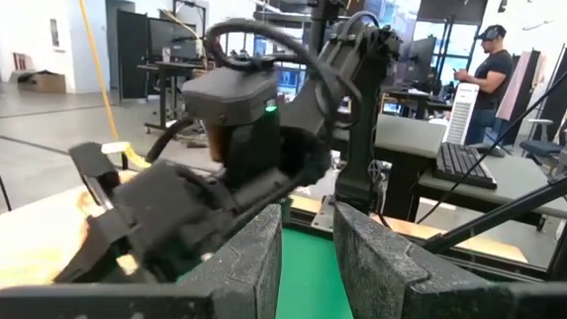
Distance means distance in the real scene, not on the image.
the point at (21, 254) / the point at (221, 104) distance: 9.8 inches
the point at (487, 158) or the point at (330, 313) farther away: the point at (487, 158)
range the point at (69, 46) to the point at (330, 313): 258.0 inches
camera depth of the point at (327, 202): 30.9 inches
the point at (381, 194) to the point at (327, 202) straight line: 6.6 inches
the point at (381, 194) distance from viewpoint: 25.5 inches
